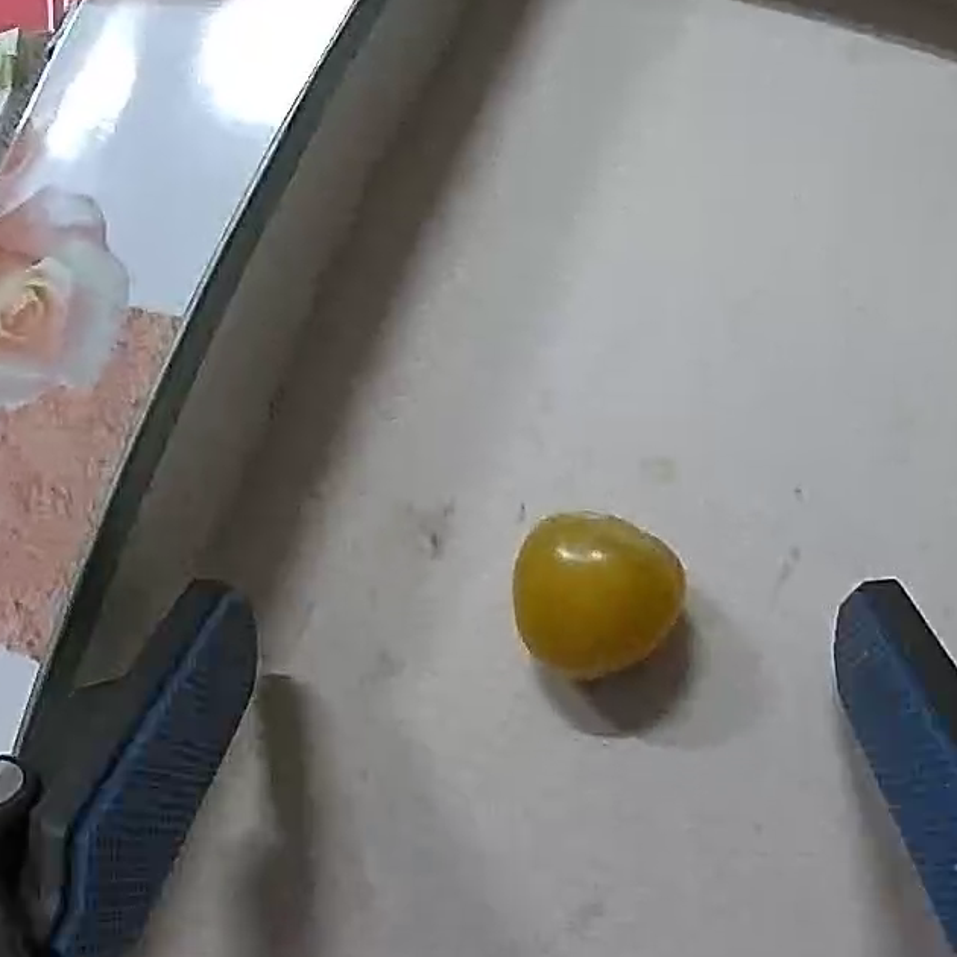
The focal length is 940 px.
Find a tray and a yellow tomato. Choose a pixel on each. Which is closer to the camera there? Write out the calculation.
Tray: pixel (751, 180), depth ≈ 15.3 cm
Yellow tomato: pixel (599, 591), depth ≈ 11.2 cm
Compare the depths: 11.2 < 15.3
Answer: yellow tomato
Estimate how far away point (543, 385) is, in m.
0.14
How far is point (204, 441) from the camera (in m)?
0.12
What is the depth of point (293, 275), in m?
0.14
